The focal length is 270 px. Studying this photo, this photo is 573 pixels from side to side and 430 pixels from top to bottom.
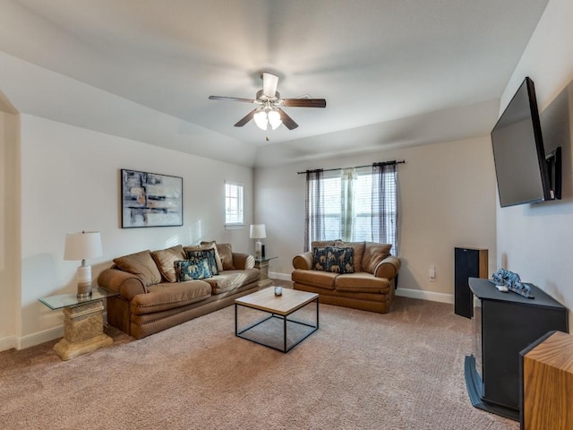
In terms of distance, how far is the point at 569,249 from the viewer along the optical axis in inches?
59.7

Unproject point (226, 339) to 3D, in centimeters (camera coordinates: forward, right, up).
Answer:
(293, -65, -137)

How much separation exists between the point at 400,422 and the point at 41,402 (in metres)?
2.55

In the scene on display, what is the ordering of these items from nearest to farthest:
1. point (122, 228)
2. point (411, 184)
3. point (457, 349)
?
1. point (457, 349)
2. point (122, 228)
3. point (411, 184)

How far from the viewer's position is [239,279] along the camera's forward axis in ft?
13.7

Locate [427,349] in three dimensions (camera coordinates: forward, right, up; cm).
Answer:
(268, 142, -135)

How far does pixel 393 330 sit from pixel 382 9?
3.14 meters

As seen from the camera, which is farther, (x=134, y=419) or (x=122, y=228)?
(x=122, y=228)

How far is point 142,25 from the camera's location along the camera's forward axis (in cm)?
200

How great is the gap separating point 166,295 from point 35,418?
4.74 ft

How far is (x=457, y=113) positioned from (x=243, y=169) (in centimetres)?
405

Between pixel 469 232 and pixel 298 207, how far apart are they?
2993 millimetres

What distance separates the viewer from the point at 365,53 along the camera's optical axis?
2346 mm

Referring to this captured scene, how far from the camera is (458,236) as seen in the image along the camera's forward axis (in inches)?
162

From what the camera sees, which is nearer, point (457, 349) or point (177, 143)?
point (457, 349)

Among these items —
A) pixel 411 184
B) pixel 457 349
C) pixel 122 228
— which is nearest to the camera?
pixel 457 349

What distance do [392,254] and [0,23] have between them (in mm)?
5157

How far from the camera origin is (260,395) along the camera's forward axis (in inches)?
79.2

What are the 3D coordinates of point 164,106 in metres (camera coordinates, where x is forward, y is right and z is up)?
(3.46, -1.58, 1.41)

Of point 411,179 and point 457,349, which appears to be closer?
point 457,349

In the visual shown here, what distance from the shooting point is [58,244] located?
309 centimetres

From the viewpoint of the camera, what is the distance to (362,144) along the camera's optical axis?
15.3 feet

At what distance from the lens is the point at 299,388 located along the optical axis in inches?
82.5
